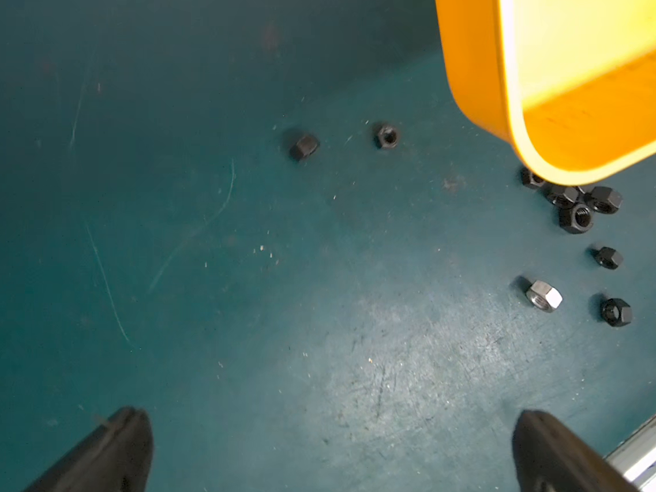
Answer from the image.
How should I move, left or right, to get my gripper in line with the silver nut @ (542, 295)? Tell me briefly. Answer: The silver nut @ (542, 295) lies to the gripper's right.
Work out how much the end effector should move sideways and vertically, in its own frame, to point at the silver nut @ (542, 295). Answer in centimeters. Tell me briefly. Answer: Move 17.1 cm right and 11.0 cm down.
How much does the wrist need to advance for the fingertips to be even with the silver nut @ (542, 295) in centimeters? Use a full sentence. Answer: Along the gripper's pointing direction, the silver nut @ (542, 295) lies ahead of the fingertips by 19.1 cm.
